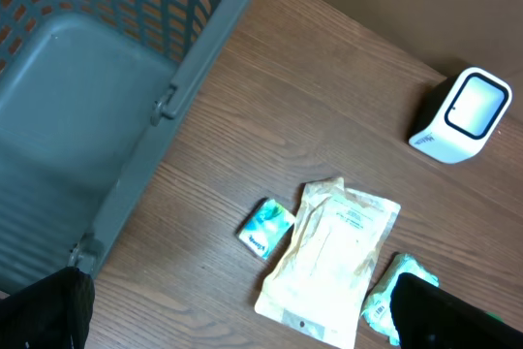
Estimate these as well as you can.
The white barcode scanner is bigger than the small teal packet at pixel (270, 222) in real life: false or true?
true

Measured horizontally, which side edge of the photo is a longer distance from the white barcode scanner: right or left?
left

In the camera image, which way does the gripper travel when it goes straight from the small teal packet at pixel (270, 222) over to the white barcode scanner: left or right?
right

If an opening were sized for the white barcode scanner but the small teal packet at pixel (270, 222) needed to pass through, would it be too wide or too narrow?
too wide

